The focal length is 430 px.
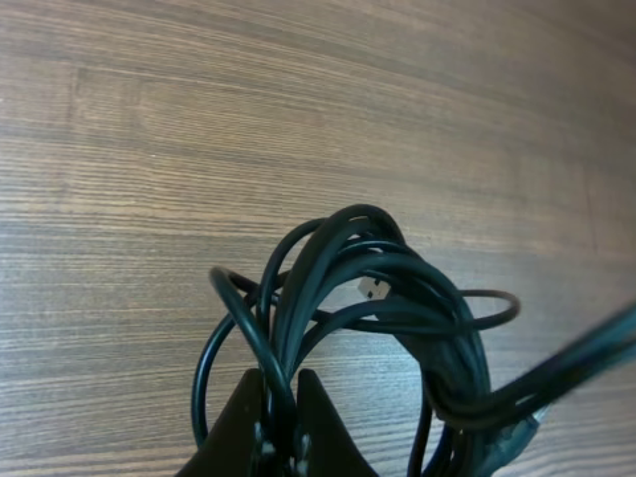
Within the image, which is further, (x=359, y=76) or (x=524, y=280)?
(x=524, y=280)

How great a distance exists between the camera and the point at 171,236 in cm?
25.7

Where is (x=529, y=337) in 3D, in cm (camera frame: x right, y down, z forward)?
(17.7, 8.3, 37.6)

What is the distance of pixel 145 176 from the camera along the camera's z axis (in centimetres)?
25.7

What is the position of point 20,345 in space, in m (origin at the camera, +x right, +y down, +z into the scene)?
(-0.154, 0.055, 0.208)

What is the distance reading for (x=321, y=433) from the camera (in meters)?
0.07

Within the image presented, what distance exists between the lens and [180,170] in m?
0.27

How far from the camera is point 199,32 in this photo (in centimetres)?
29.6

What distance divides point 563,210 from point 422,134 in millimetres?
175

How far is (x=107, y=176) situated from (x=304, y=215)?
5.09 inches

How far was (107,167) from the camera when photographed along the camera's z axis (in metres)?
0.25

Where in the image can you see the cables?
[387, 305]

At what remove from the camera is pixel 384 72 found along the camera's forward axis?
36.9cm

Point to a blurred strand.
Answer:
[634, 331]

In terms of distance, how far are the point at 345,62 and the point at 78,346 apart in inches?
11.13

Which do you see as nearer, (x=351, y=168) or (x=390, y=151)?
(x=351, y=168)

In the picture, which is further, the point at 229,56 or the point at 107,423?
the point at 229,56

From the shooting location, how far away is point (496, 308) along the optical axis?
366 mm

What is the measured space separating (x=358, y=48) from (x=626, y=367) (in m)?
0.39
